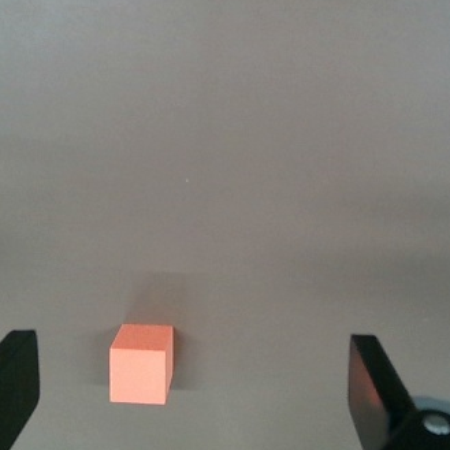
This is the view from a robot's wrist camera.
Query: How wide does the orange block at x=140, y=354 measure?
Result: The orange block at x=140, y=354: about 68 mm.
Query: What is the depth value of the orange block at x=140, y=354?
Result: Depth: 567 mm.
